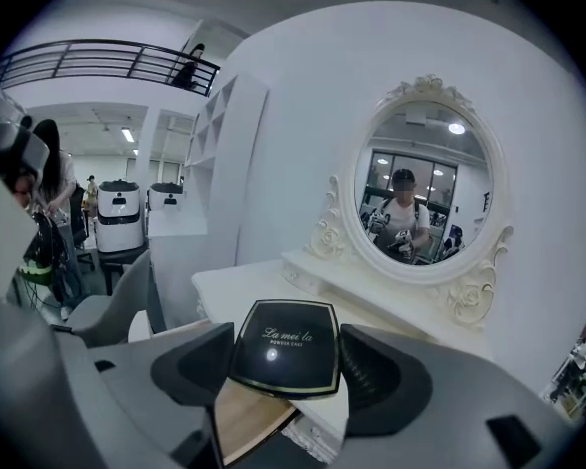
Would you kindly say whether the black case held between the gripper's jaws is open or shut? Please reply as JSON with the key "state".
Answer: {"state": "shut"}
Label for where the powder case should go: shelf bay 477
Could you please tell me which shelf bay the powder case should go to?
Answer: The powder case should go to shelf bay 477.
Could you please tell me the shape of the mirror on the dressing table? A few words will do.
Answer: Oval
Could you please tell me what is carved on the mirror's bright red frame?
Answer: The frame is white, with scroll-like carvings.
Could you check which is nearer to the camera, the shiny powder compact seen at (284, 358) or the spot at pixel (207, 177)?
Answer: The shiny powder compact seen at (284, 358).
